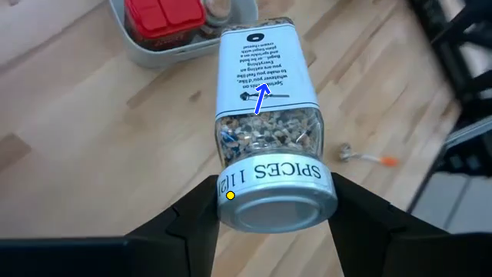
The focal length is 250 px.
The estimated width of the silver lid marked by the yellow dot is 3.8 cm.
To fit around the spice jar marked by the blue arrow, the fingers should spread 4.1 cm.
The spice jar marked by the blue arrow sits 10.3 cm from the camera.
